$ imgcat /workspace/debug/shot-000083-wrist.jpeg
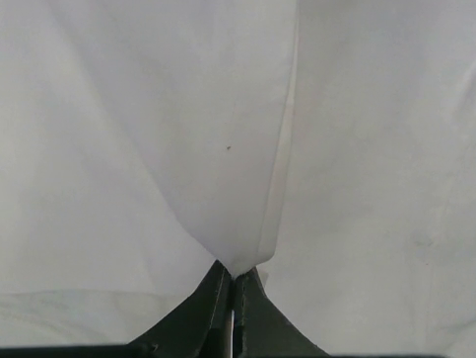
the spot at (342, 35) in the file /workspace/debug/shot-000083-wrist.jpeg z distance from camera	7.9 inches.
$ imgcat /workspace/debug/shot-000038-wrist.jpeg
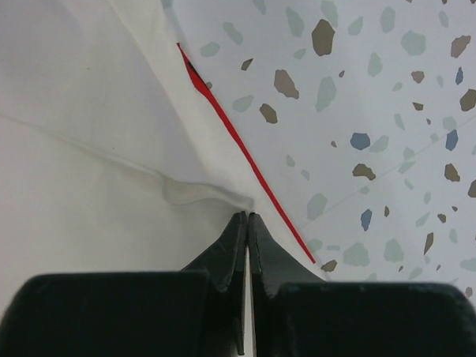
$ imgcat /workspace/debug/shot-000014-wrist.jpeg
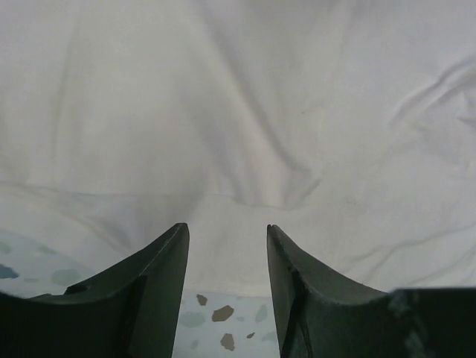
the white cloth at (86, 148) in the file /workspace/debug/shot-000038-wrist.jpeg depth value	6.5 inches.
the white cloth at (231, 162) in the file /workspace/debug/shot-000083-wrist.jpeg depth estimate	8.5 inches.
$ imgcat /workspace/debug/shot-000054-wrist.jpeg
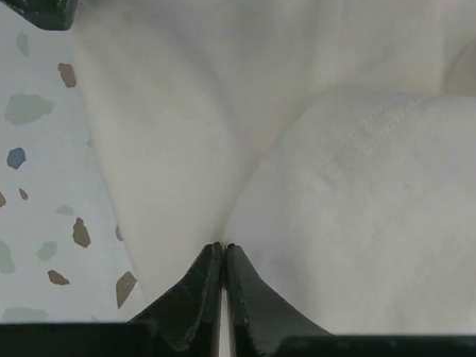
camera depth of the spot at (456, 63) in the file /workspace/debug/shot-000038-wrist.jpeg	8.6 inches.
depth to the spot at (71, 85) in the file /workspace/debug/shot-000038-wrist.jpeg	6.2 inches.
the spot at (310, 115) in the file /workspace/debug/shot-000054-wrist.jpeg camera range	6.1 inches.
